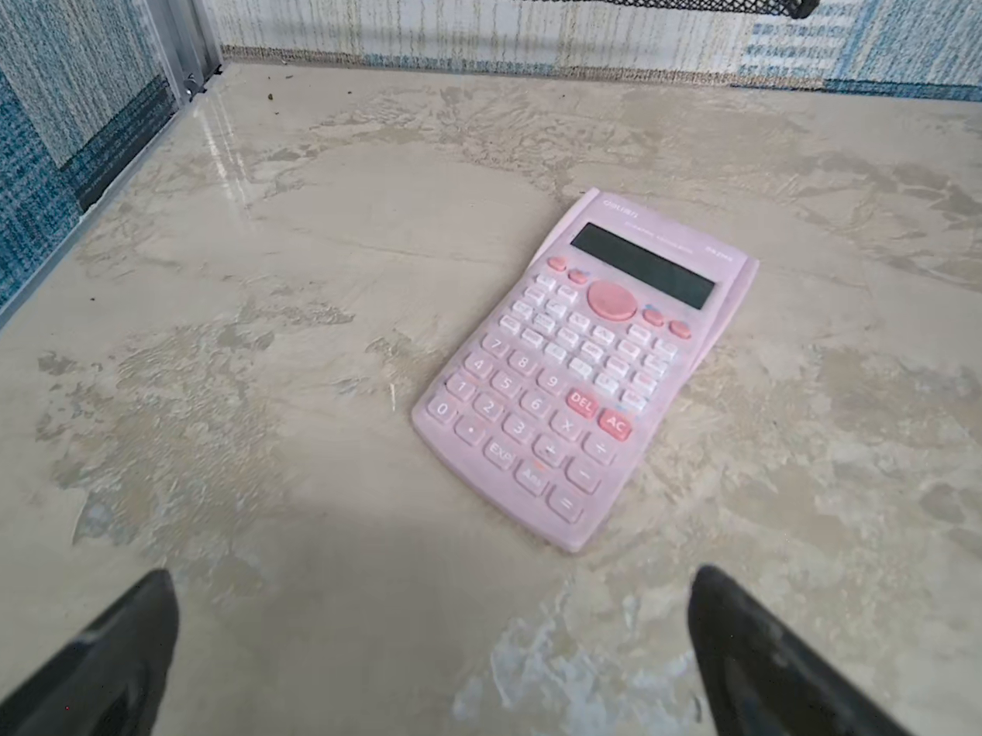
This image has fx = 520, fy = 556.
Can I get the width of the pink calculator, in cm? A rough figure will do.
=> Around 8cm.
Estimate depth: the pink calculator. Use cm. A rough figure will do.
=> Around 19cm.
